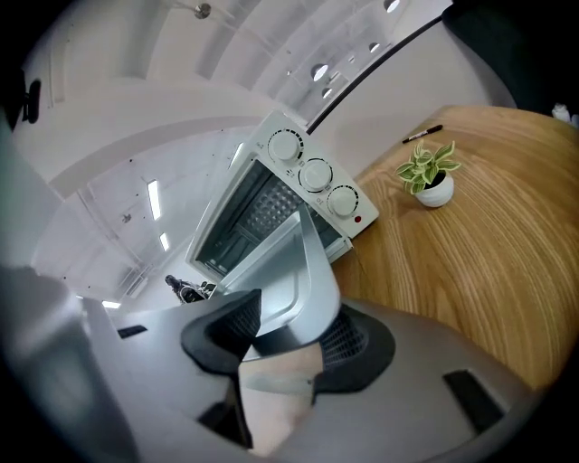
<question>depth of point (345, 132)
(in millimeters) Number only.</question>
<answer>390</answer>
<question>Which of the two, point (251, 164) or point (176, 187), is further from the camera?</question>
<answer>point (176, 187)</answer>
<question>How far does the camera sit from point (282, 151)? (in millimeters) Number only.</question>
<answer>182</answer>
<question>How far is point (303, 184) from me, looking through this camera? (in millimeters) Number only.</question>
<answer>207</answer>
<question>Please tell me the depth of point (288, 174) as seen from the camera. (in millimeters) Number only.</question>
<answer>202</answer>
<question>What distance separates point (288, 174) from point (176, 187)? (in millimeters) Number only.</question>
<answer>4519</answer>
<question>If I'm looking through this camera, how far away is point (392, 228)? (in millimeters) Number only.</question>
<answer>202</answer>
